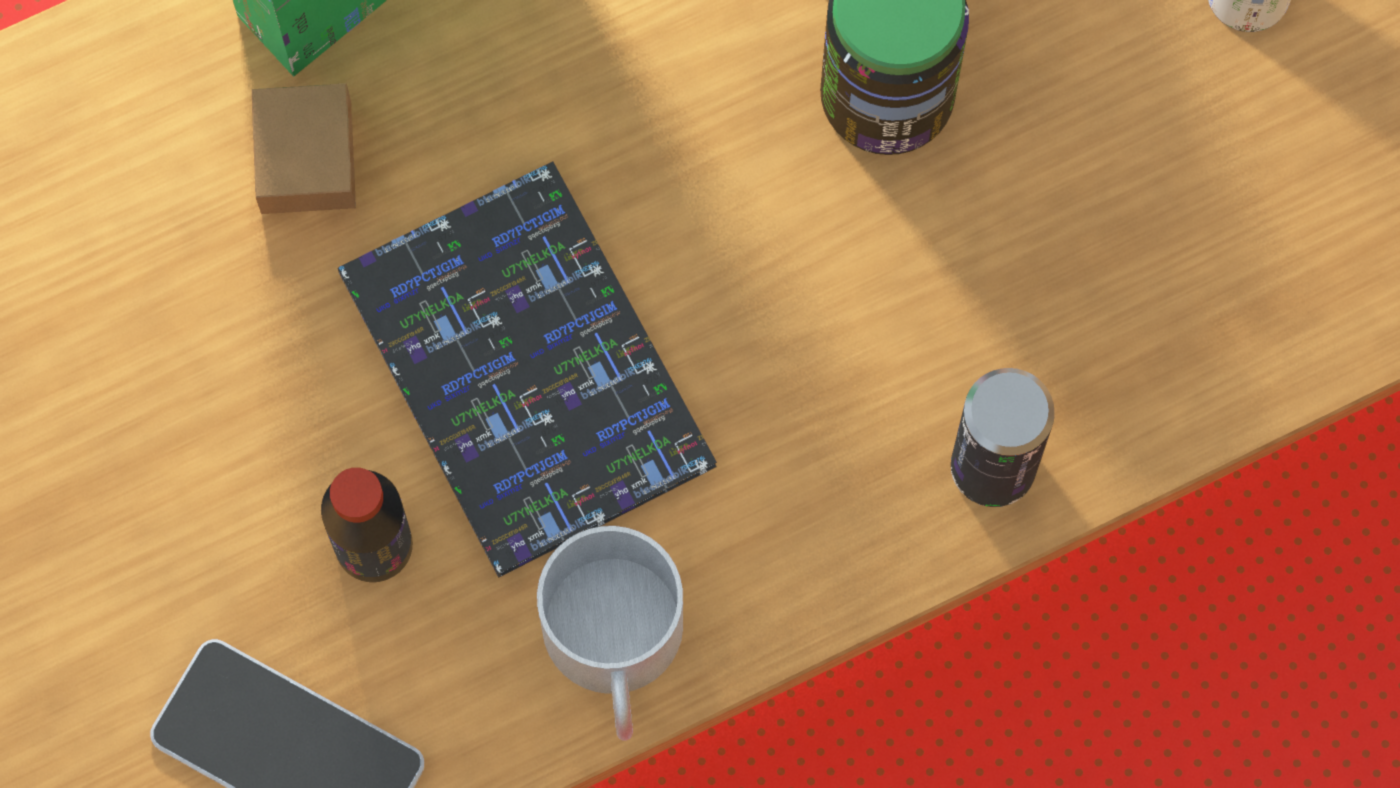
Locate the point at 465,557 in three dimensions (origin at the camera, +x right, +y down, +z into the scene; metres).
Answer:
(-0.144, 0.100, 2.371)

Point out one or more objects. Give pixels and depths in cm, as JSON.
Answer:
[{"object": "box", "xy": [303, 148], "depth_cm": 240.6}, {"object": "book", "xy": [526, 368], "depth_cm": 239.1}]

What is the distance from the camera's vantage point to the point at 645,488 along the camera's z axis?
7.777 ft

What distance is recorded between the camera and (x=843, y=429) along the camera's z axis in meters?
2.39

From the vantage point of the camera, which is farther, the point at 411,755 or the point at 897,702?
the point at 897,702

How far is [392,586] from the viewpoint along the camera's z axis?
2366 millimetres

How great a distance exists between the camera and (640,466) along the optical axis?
7.790 feet

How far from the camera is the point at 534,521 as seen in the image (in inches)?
93.11

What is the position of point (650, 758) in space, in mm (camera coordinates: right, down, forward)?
(-38, 279, 2956)

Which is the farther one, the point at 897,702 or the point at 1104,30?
the point at 897,702

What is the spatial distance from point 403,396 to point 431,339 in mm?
39

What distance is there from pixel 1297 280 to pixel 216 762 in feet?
2.40

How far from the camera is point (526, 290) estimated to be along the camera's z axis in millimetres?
2405

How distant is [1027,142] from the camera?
244.4 cm

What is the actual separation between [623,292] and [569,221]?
2.27 inches

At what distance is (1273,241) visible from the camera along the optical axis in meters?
2.43

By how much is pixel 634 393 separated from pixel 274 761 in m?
0.32

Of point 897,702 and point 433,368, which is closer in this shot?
point 433,368
